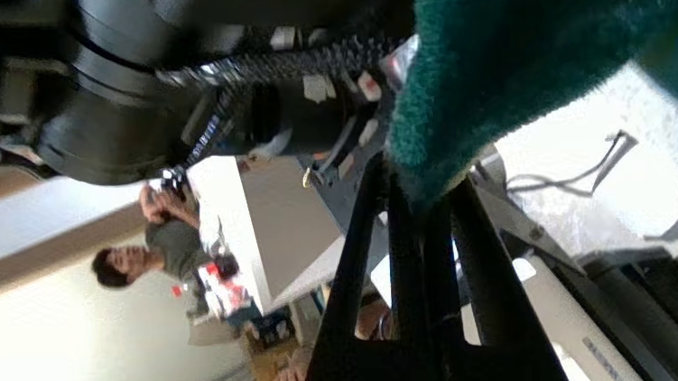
Operator: Give me the range from the camera to pixel (x=127, y=318).
1. 23.1 feet 2. 13.7 feet 3. 38.8 feet
Robot: 2.
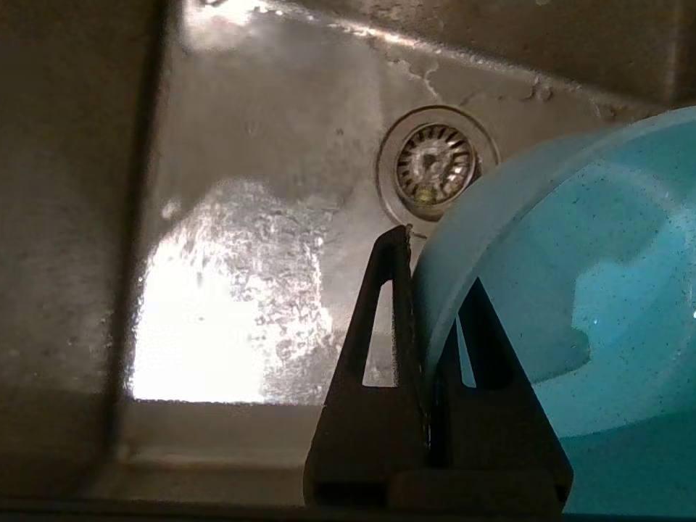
Operator: Give me the range from the camera to pixel (x=184, y=77).
1. 0.8 feet 2. 1.1 feet
Robot: 2.
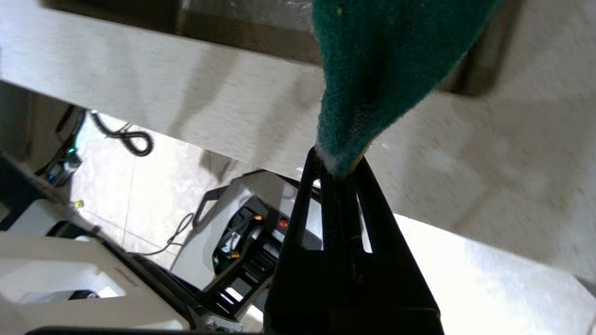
Operator: Give me the range from the camera to pixel (x=263, y=260).
1. 11.3 feet 2. 3.2 feet 3. 6.0 feet 4. 21.3 feet
Robot: 2.
